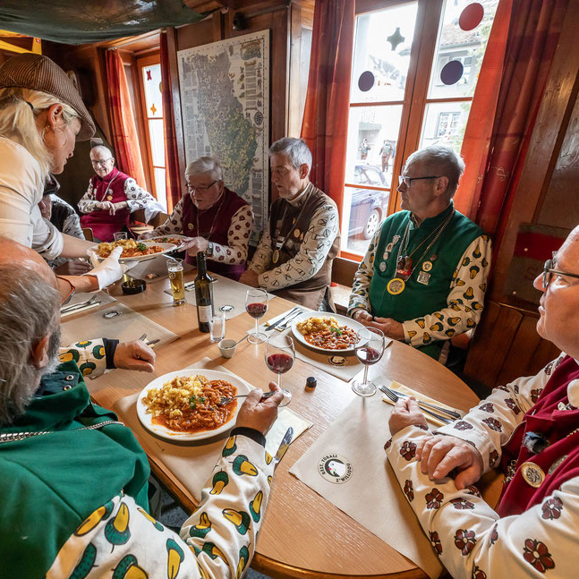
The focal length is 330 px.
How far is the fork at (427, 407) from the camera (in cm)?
107.6
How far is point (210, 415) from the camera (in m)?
1.055
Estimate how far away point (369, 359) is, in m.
1.146
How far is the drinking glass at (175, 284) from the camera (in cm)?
177.3
